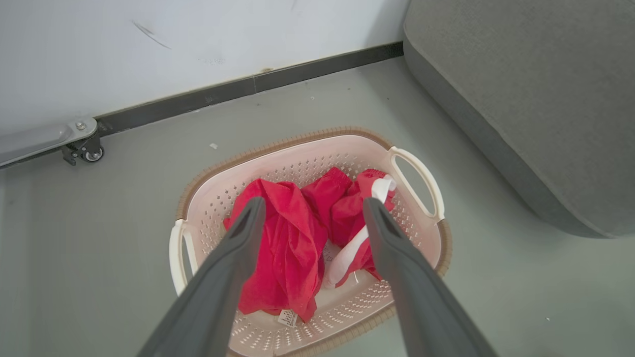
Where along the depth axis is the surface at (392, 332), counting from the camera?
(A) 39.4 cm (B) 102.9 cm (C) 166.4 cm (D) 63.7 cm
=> A
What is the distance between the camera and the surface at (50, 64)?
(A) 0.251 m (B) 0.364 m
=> B
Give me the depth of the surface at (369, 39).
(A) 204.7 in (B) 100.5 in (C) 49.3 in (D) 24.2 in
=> D
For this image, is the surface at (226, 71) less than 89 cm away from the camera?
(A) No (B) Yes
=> B
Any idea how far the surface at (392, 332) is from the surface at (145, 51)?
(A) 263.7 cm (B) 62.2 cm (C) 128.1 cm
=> B
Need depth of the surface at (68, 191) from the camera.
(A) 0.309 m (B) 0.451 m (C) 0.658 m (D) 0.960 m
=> B
